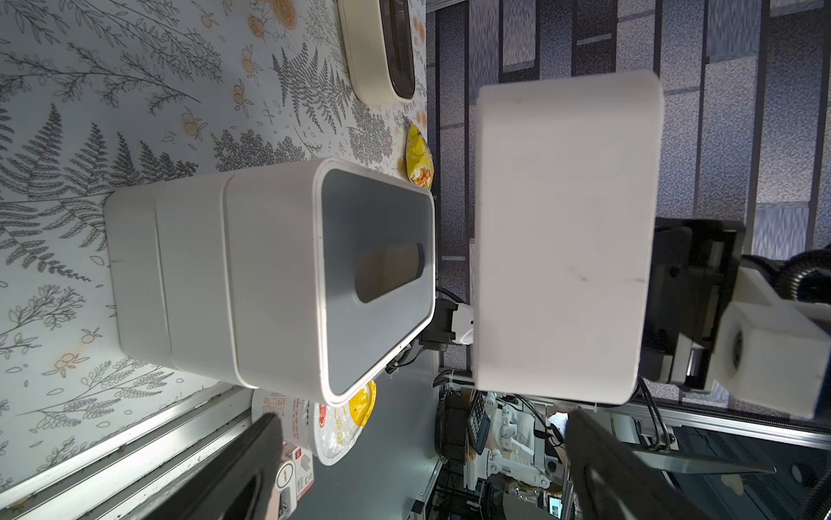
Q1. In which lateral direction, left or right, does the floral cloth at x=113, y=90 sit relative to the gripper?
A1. left

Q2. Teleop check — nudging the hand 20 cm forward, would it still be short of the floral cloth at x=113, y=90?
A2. nope

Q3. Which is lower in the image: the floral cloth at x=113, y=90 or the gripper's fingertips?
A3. the gripper's fingertips

